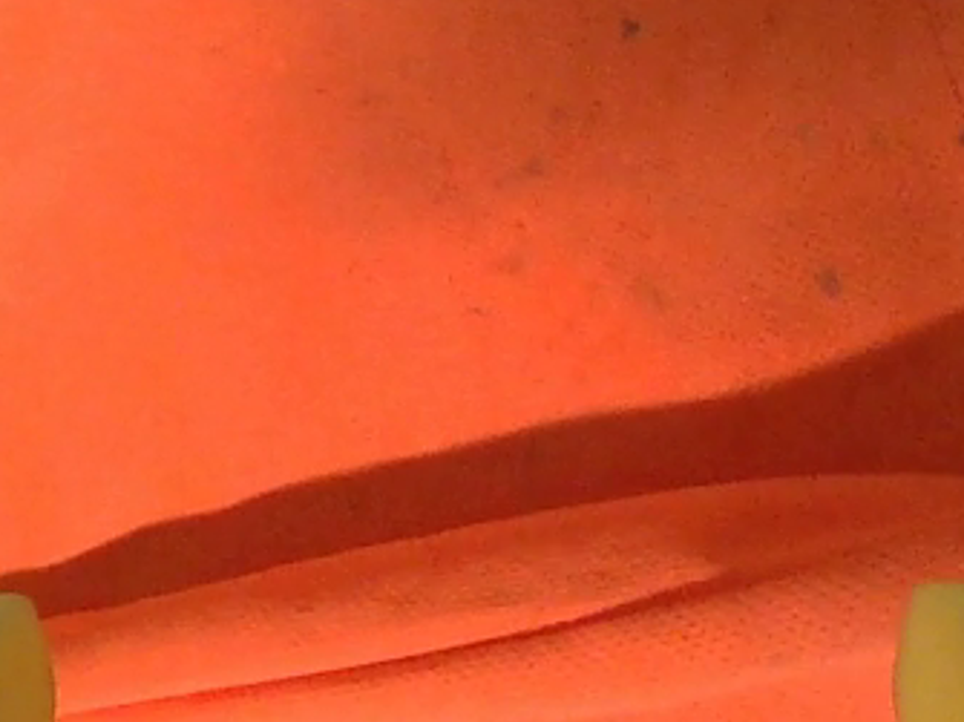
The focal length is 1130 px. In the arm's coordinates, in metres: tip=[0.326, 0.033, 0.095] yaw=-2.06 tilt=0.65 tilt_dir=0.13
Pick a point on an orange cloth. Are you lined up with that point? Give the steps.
Orange cloth: at (340, 116)
Spot straight below the gripper: (669, 503)
Error right in the image ≈ -0.057 m
Error up in the image ≈ 0.060 m
Image right, in the arm's axes = (cos(yaw), sin(yaw)) = (cos(-2.06), sin(-2.06)) = (-0.470, -0.883)
Image up, in the arm's axes = (-sin(yaw), cos(yaw)) = (0.883, -0.470)
Move = error right × image right + error up × image up = -0.057 × (-0.470, -0.883) + 0.060 × (0.883, -0.470) = (0.080, 0.022) m
New position = tip + move = (0.326, 0.033) + (0.080, 0.022) = (0.406, 0.055) m
Distance to move = √(0.080² + 0.022²) = 0.083 m
Lined up (within 0.02 m)? 0.083 ≥ 0.02, so no
